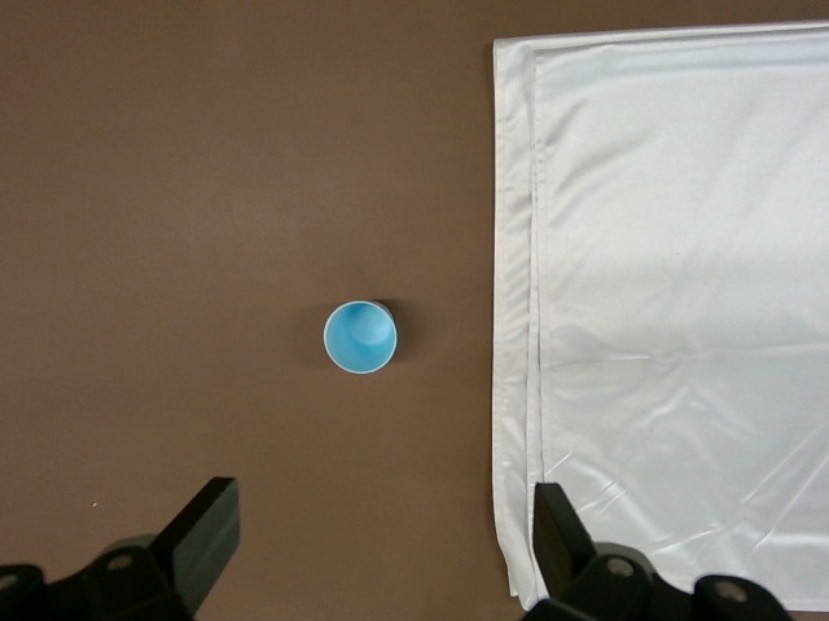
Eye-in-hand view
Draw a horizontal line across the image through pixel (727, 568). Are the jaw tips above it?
Yes.
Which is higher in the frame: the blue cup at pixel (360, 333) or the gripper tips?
The blue cup at pixel (360, 333).
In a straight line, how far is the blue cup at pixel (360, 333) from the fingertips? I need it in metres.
Around 0.436 metres.
